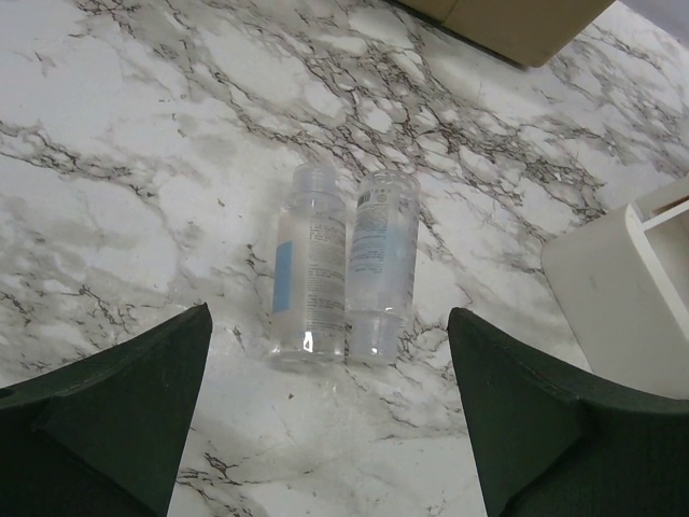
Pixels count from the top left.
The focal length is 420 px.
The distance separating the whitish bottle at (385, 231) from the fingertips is 4.4 inches.
